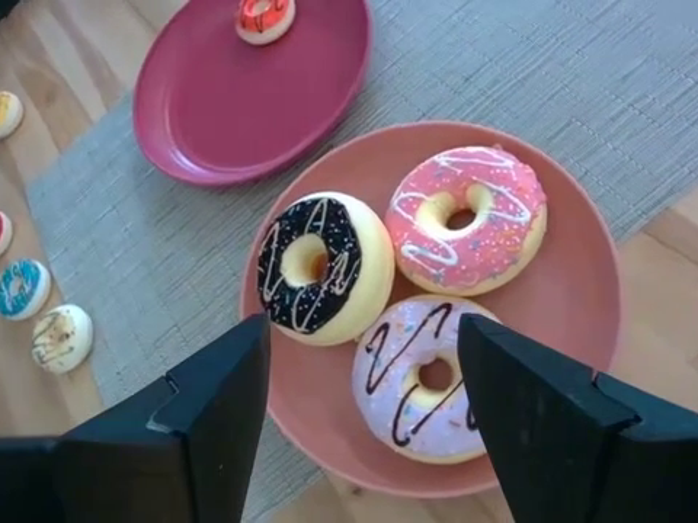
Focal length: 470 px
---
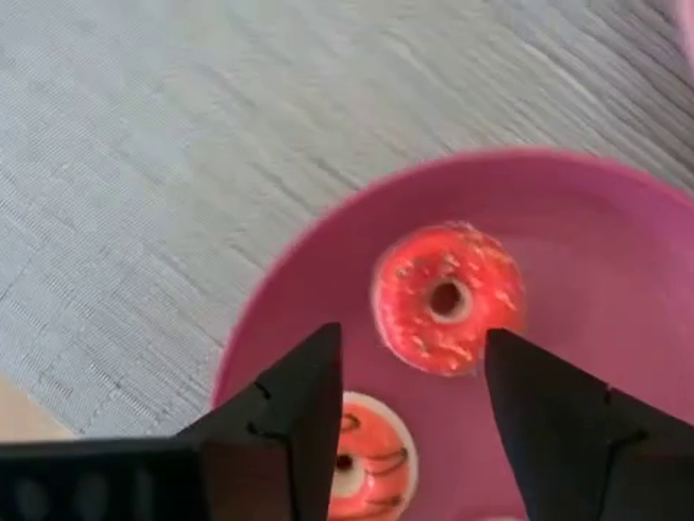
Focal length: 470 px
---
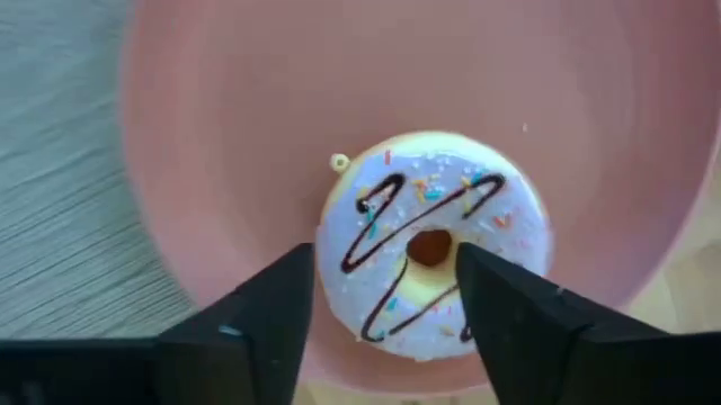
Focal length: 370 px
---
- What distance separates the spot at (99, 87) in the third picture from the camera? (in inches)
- Around 5.2 inches.
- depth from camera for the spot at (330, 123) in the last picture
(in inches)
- Around 5.4 inches.
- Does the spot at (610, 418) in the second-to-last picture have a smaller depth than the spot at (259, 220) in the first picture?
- Yes.
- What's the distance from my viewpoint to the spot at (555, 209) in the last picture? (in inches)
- Around 6.0 inches.
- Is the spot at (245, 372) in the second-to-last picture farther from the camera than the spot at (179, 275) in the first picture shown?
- No.
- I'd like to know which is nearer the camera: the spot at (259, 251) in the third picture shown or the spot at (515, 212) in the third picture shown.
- The spot at (515, 212) in the third picture shown.
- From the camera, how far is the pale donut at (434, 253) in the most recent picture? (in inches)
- Around 5.4 inches.
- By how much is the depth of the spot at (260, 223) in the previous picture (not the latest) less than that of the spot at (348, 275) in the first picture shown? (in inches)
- 1.6 inches.
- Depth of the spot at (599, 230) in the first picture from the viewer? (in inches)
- Around 8.7 inches.
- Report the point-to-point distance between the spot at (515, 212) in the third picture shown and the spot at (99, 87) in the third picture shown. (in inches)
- Around 6.0 inches.
